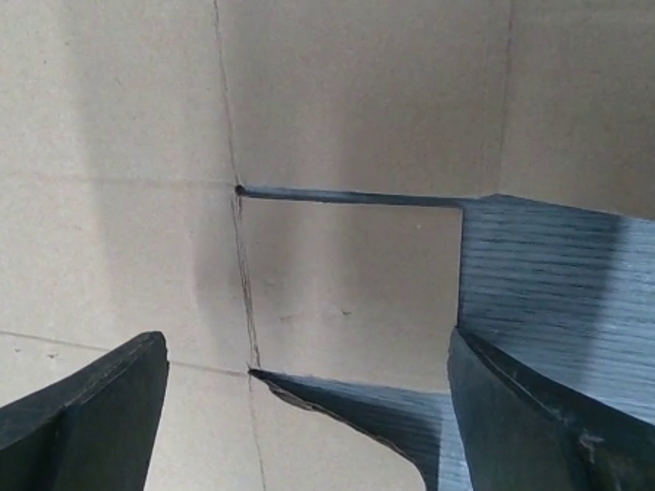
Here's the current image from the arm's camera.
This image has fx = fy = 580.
how far away is pixel x=104, y=132 from pixel x=113, y=30
[centimetres] Roughly 2.8 centimetres
camera to pixel x=104, y=132 distance pls
[centimetres] Roughly 15.7 centimetres
Is pixel x=591, y=463 more in the foreground than pixel x=180, y=270? Yes or no? Yes
Estimate how far from the lens pixel x=113, y=30 is. [centimetres] Roughly 14.4 centimetres
Now find how far pixel x=427, y=280 is from pixel x=180, y=270. [centimetres] Roughly 7.2 centimetres
